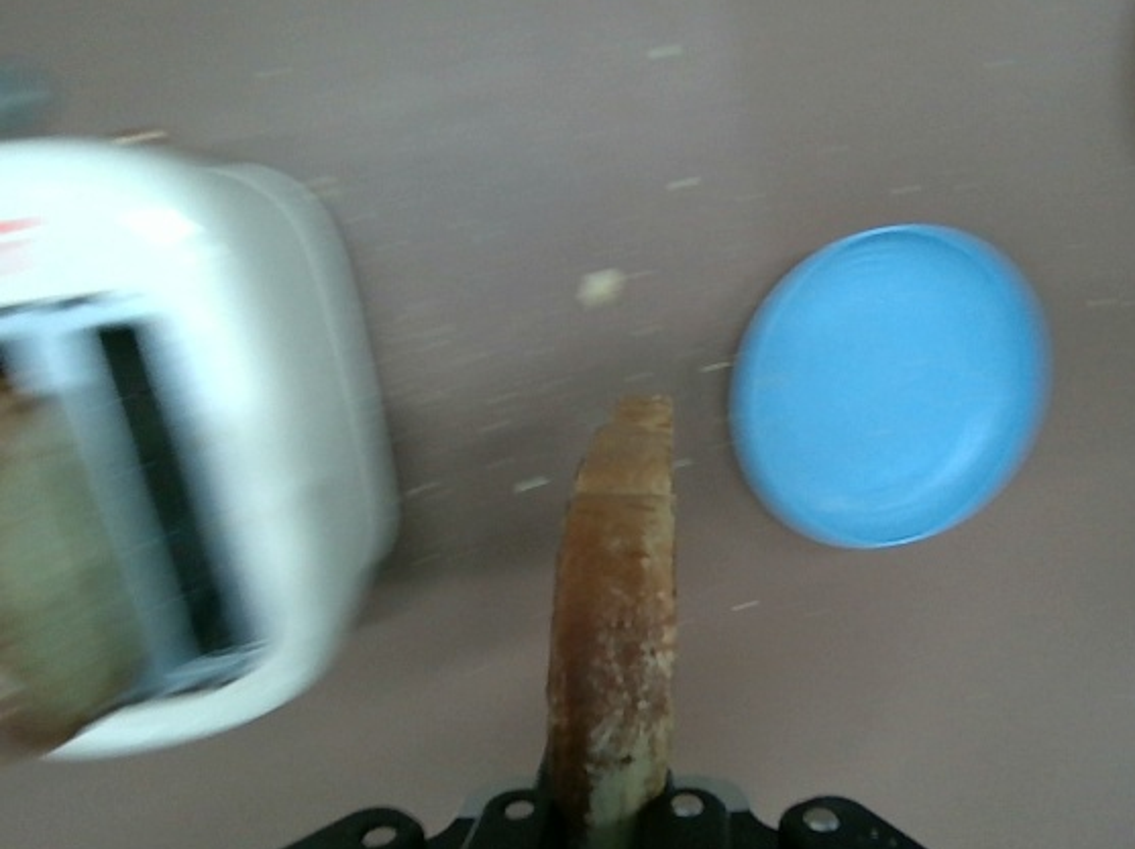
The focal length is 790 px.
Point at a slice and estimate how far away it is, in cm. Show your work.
Pixel: (614, 601)
Edge pixels: (551, 658), (671, 663)
Span in pixels = √((671 − 551)² + (663 − 658)²) = 120 px
Physical span ≈ 1.7 cm
Depth = focal length × physical span / span in pixels = 790 × 1.7 / 120 = 11.2 cm
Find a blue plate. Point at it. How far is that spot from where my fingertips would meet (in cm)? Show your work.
Where the fingertips would meet: at (609, 744), depth ≈ 16.4 cm
Blue plate: at (893, 367), depth ≈ 49.7 cm
Ahead = object depth − fingertip depth = 49.7 − 16.4 = 33.3 cm
Right of the fingertips ≈ 15.8 cm
Down from the fingertips ≈ -11.2 cm
Distance = √(ahead² + right² + down²) = √(33.3² + 15.8² + (-11.2)²) = 38.5 cm
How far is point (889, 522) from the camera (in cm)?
51.5
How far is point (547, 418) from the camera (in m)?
0.46
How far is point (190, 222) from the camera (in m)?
0.26
